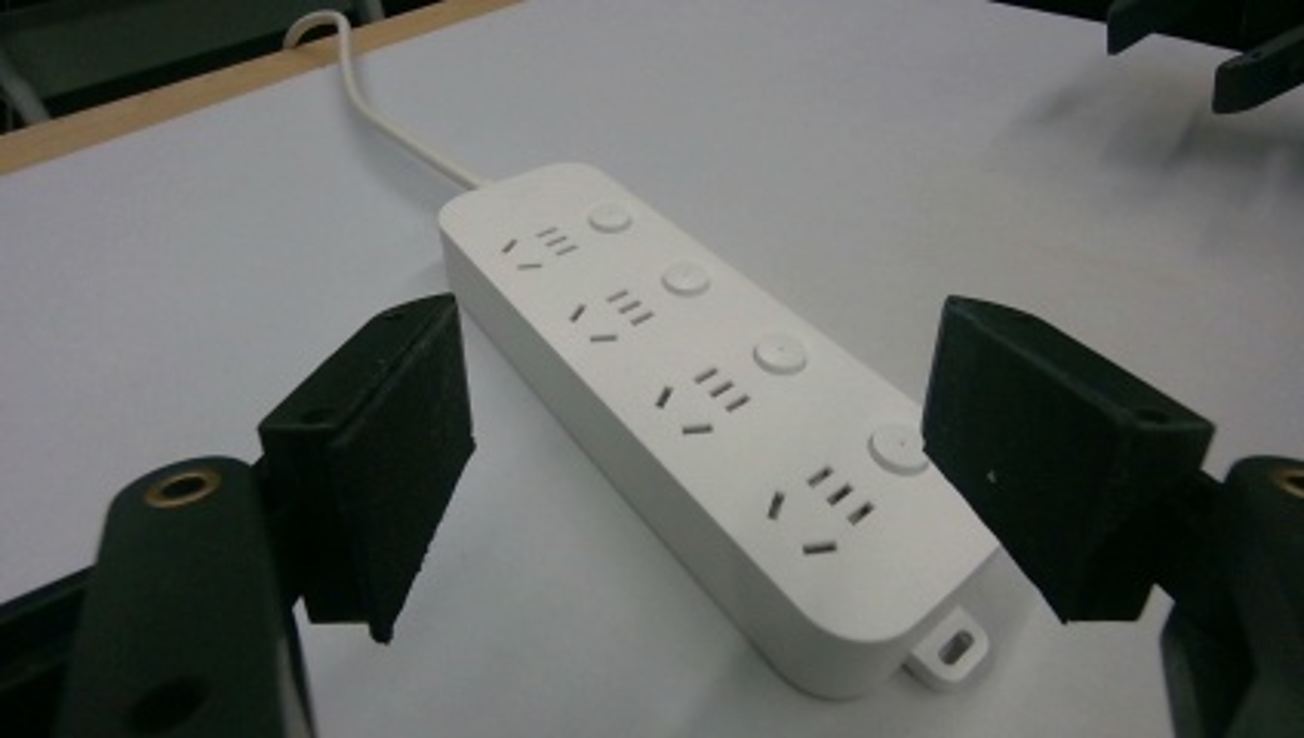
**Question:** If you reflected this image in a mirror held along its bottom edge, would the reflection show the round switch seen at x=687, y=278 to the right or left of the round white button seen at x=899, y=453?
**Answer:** left

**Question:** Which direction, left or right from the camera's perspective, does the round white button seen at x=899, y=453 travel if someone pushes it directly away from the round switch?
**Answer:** right

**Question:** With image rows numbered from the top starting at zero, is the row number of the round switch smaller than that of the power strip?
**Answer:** yes

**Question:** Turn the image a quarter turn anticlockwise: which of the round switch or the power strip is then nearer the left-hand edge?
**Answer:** the round switch

